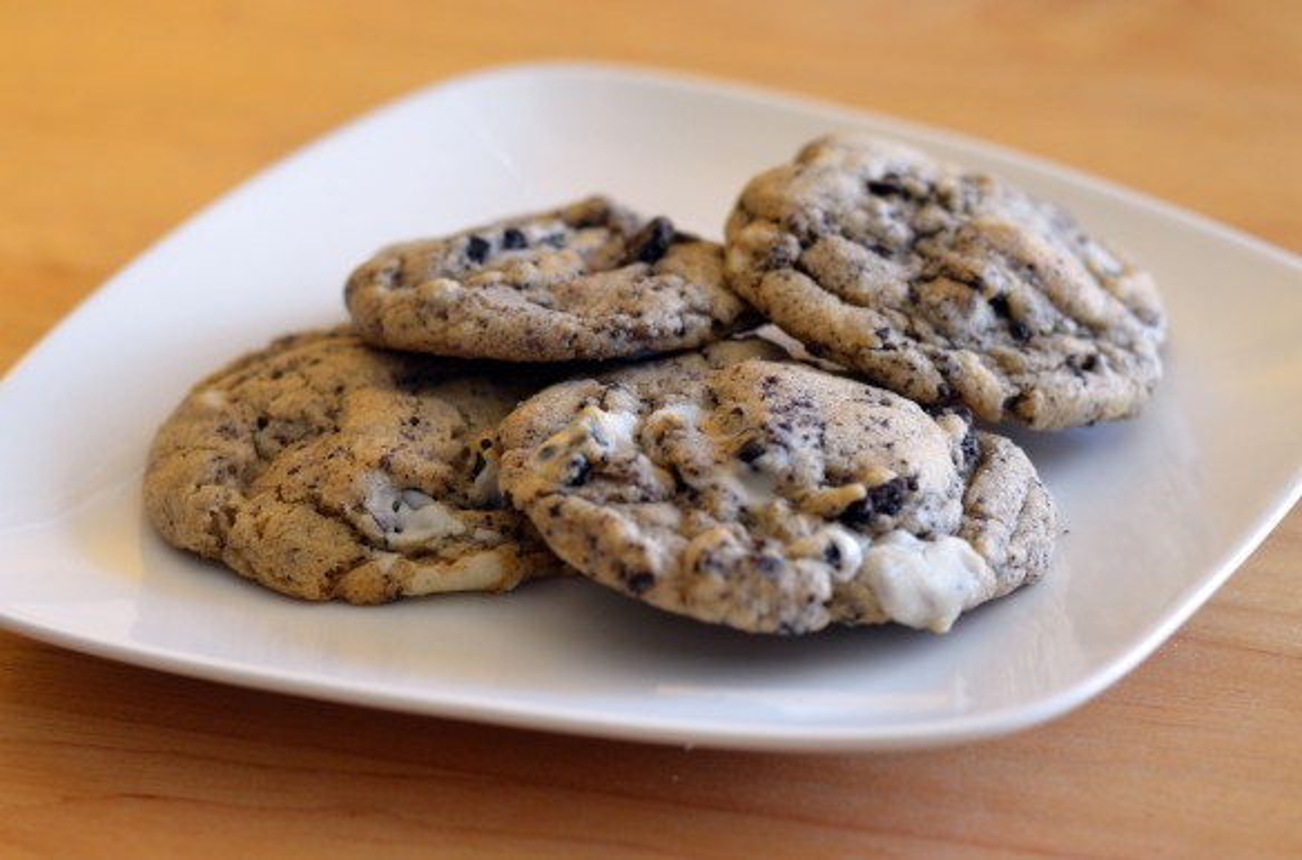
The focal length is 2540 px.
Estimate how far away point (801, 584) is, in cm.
34.4
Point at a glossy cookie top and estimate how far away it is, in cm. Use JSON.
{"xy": [944, 286], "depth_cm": 39.8}
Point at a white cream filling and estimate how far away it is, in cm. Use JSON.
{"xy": [926, 578], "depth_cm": 35.1}
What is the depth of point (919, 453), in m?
0.367
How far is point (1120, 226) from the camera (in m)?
0.476
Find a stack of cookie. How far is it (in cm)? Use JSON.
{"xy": [681, 404], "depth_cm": 37.2}
